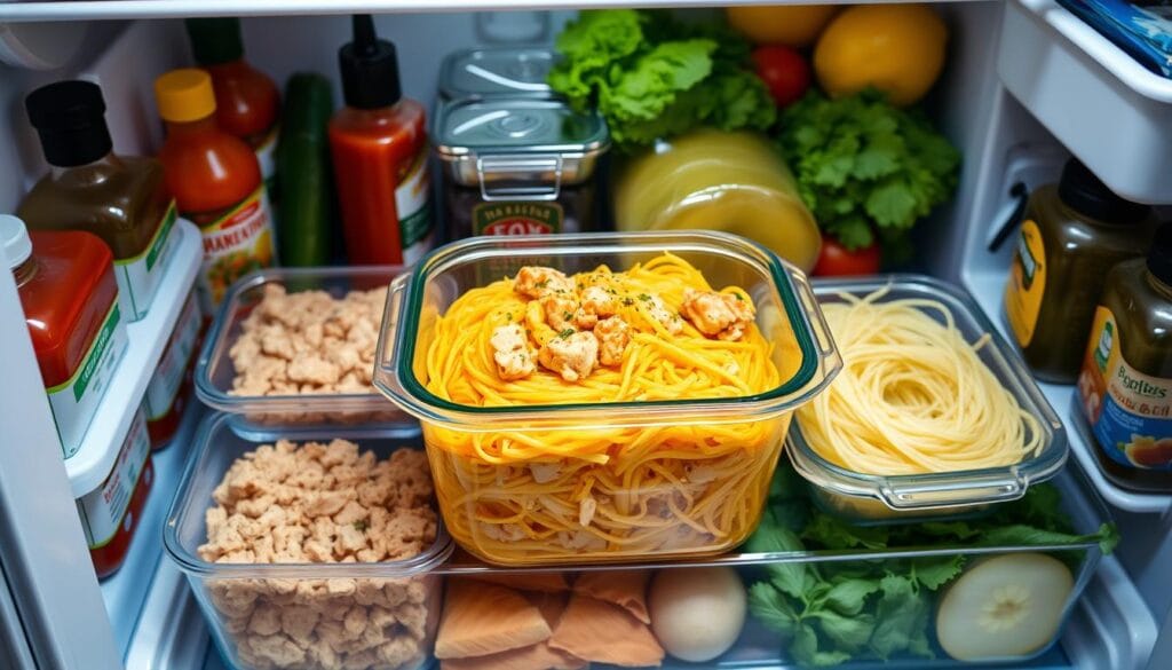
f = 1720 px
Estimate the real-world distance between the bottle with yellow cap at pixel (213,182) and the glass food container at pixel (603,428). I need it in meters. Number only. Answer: 0.341
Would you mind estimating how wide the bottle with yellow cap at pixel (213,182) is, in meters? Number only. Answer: 0.056
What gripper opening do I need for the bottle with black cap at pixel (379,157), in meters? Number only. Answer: 0.059
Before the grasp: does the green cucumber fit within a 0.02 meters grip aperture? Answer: No.
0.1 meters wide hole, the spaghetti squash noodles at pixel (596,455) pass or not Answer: No.
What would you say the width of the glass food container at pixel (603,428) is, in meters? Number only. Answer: 0.171
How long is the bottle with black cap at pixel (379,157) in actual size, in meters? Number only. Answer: 0.160
